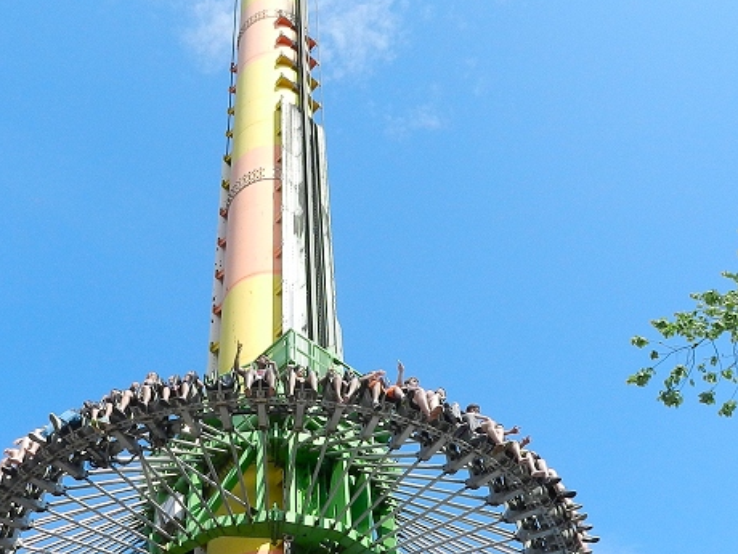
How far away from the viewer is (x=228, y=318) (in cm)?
2619

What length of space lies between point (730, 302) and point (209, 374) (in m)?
11.5

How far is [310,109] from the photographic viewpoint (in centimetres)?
3188

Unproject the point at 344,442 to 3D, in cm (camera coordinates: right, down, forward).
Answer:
(-48, 309, 2204)

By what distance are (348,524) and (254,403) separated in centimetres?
295

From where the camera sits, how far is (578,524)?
22.6m

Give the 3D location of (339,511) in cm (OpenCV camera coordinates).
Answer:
(-56, 435, 2187)

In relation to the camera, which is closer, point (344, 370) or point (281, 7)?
point (344, 370)

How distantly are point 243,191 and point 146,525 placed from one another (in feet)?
30.5

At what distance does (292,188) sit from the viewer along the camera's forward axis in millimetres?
28295

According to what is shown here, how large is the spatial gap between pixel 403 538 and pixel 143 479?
532 cm

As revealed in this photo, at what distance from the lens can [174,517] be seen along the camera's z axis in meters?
22.2

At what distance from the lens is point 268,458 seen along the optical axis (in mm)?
22226

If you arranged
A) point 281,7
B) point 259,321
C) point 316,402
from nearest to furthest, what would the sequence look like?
point 316,402
point 259,321
point 281,7

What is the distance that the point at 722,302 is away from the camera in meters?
20.3

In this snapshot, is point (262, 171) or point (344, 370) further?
point (262, 171)

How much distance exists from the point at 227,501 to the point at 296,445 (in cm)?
164

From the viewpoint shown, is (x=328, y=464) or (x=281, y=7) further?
(x=281, y=7)

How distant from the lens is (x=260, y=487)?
21.5 meters

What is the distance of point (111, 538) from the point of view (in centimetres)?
2302

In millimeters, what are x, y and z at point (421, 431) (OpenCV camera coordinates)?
(898, 2714, 20878)

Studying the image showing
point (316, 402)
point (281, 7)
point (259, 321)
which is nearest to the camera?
point (316, 402)

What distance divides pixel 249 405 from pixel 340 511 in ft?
9.05
